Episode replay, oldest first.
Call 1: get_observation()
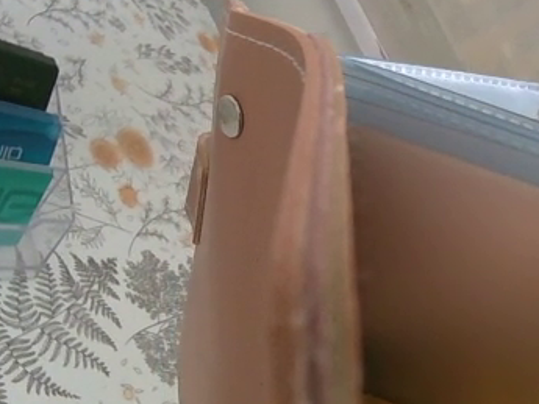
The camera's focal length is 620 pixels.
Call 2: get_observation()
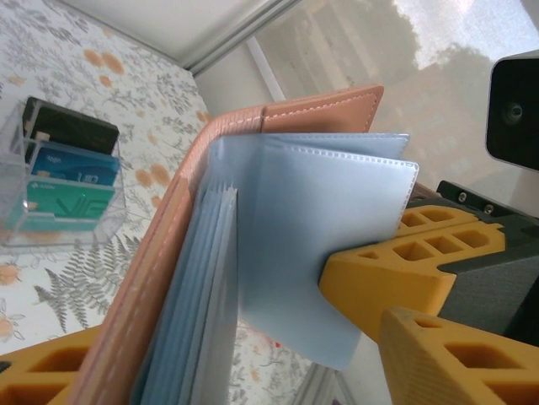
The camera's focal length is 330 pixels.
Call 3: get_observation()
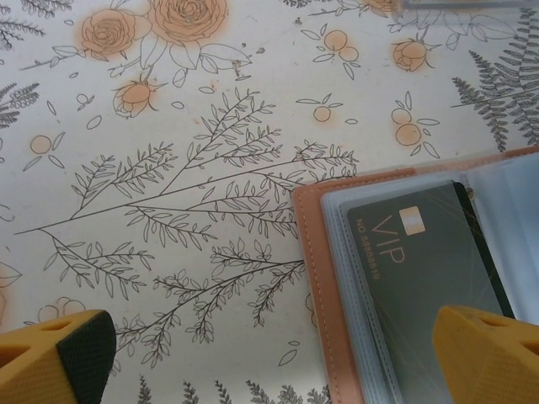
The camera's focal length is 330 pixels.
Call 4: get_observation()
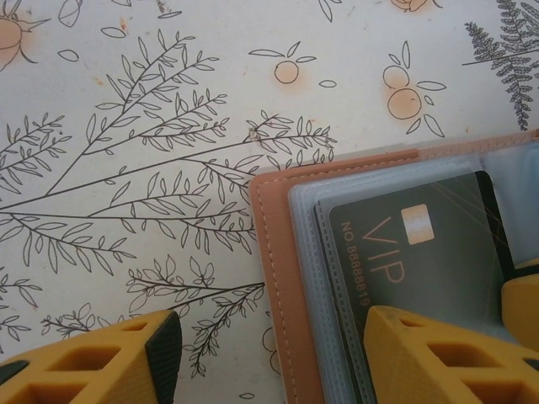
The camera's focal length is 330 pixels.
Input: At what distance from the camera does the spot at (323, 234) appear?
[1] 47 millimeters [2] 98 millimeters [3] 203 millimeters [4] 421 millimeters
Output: 2
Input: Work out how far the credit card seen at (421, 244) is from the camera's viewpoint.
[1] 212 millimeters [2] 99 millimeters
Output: 2
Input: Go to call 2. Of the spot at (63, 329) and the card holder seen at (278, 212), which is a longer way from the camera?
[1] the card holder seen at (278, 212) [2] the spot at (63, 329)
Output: 2
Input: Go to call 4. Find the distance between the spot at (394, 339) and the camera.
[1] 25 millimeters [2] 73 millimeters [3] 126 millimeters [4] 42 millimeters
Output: 2
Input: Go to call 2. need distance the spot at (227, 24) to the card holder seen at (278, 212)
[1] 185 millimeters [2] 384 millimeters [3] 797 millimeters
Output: 3
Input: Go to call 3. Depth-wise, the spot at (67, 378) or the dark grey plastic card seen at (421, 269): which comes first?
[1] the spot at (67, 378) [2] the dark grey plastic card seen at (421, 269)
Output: 1
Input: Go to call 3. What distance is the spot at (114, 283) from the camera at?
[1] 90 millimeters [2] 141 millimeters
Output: 2
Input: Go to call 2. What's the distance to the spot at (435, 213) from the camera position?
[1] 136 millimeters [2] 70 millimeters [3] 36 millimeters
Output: 1
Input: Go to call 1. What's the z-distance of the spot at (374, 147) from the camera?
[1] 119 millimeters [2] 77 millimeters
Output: 2
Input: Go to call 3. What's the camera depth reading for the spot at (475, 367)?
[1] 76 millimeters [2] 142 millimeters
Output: 1
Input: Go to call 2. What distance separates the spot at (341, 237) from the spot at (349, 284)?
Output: 15 millimeters
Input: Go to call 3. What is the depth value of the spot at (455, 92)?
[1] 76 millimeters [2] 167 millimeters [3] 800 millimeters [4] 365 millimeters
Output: 2
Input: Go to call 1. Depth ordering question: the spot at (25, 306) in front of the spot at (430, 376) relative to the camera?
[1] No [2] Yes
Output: 1
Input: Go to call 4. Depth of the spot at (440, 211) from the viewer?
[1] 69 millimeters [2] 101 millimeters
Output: 2
